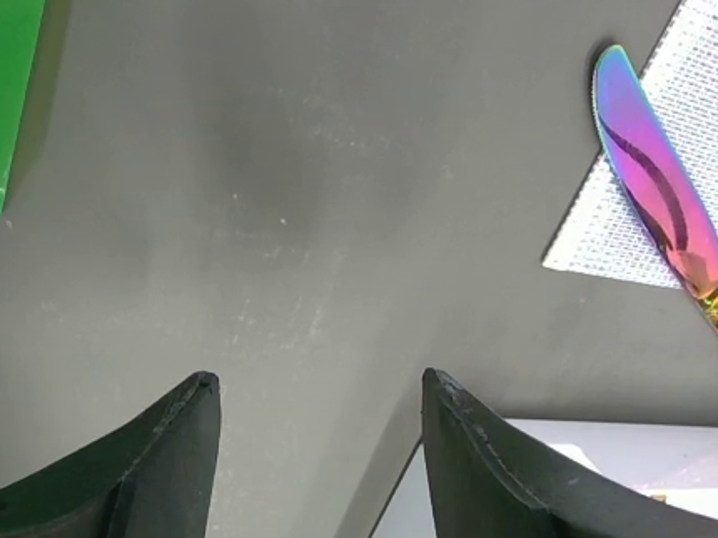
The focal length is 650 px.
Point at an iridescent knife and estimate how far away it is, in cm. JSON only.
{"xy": [645, 162], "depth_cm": 18.9}
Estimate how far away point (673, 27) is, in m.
0.169
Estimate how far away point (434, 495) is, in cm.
13.2
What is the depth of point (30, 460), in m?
0.188
